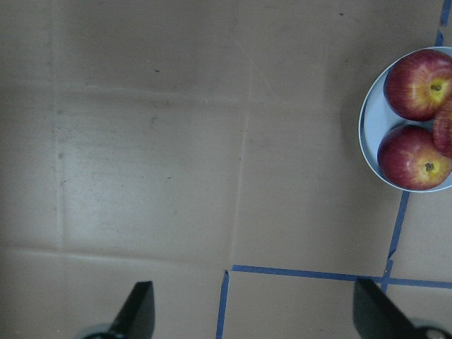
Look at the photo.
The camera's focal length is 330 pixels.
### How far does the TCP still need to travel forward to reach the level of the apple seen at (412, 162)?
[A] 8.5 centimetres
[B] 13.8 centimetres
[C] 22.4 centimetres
[C]

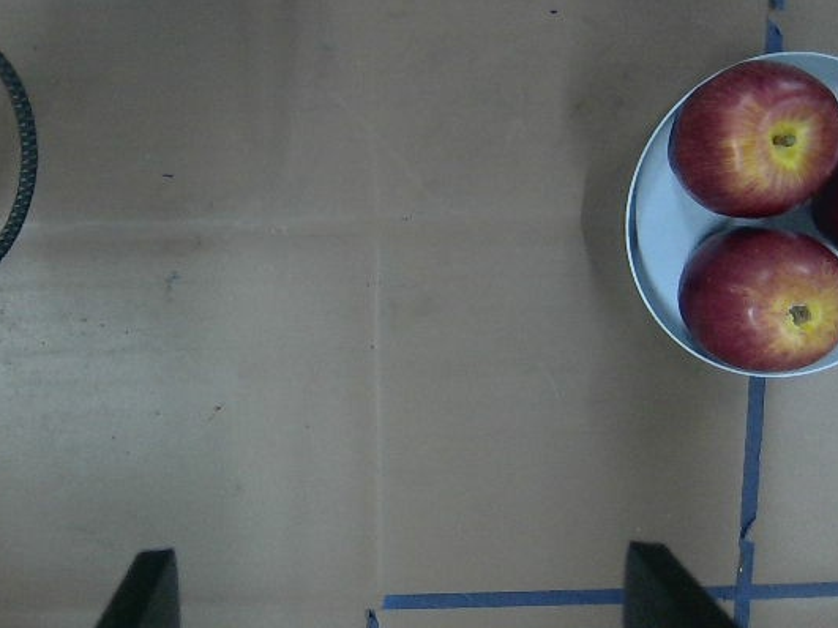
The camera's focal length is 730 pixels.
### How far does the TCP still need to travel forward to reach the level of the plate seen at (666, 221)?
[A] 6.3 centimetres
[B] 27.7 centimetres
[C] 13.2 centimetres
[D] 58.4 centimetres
[B]

